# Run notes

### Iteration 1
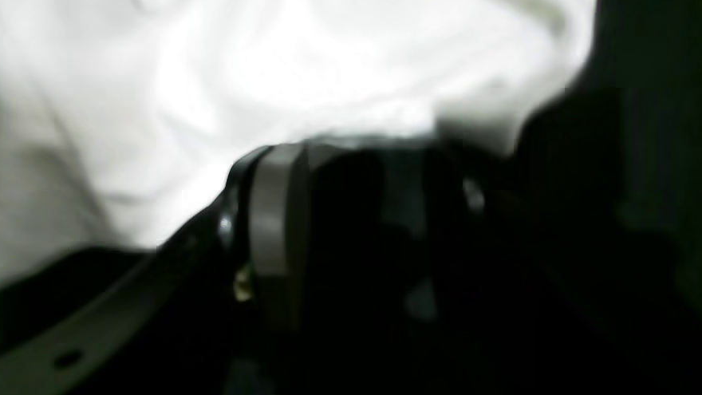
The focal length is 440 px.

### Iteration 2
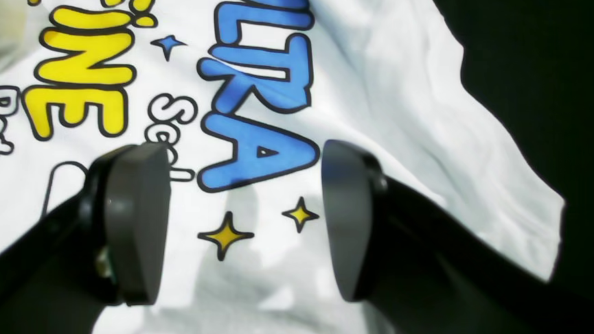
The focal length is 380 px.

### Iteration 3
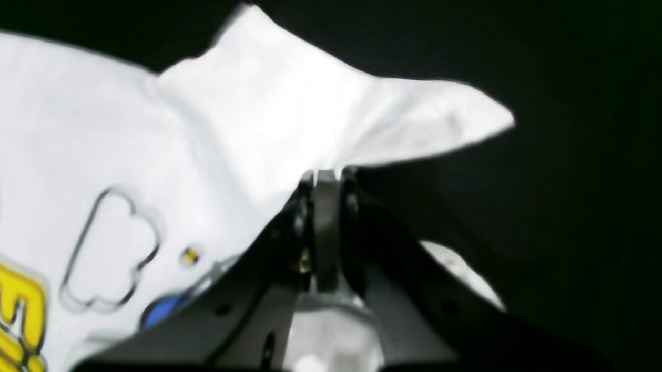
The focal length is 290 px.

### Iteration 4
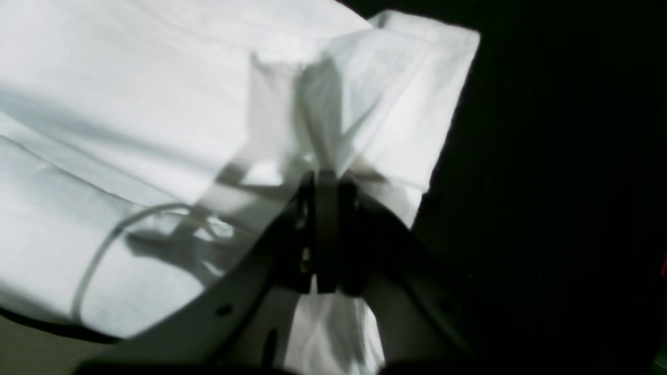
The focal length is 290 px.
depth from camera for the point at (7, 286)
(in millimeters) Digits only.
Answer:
126
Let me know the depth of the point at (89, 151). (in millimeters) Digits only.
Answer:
127
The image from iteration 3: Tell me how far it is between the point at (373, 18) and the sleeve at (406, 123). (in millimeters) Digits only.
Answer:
78
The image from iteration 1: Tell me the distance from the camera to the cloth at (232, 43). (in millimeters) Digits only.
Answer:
108
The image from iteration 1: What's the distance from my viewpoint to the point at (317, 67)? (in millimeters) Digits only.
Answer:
107
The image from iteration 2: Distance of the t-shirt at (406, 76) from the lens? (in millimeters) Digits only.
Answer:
260
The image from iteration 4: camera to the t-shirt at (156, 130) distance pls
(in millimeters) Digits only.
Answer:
125
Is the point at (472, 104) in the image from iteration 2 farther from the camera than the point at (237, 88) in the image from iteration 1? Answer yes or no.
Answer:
Yes
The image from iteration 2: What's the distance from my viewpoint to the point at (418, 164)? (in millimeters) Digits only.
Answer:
252
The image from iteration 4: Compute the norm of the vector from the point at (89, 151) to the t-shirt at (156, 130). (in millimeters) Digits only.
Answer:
33
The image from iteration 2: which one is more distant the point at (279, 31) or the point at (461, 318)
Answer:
point at (279, 31)
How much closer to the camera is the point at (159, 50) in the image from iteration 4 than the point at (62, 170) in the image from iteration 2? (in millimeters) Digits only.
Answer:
79
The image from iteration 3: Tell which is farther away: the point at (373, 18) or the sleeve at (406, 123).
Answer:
point at (373, 18)
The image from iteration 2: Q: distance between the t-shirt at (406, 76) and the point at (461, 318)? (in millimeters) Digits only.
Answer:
215
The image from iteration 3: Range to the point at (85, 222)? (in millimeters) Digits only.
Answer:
157
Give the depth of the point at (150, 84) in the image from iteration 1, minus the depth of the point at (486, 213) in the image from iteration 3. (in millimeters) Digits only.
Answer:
-50
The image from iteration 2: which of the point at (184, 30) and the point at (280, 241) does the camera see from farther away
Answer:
point at (184, 30)
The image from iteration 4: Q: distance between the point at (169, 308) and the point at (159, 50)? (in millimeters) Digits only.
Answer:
125
